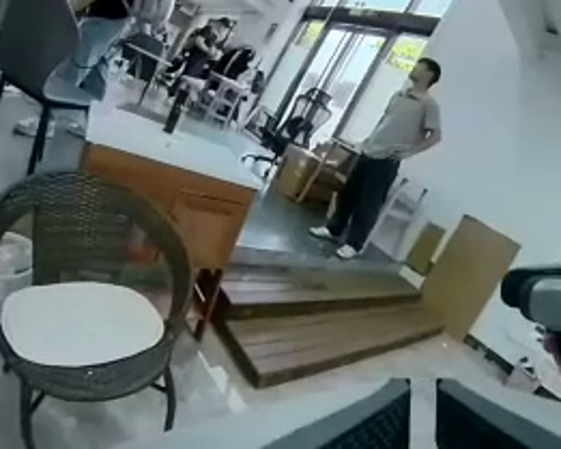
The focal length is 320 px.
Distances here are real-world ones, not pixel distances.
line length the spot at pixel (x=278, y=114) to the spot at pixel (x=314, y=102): 1.30 m
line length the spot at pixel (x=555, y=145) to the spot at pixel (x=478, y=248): 1.13 m
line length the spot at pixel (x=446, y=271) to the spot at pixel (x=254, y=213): 1.65 m
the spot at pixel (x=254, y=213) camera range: 2.49 m
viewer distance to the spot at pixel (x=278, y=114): 5.23 m
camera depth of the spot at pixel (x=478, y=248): 2.36 m
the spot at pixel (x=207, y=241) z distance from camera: 1.31 m
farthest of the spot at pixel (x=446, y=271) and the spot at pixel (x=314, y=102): the spot at pixel (x=314, y=102)
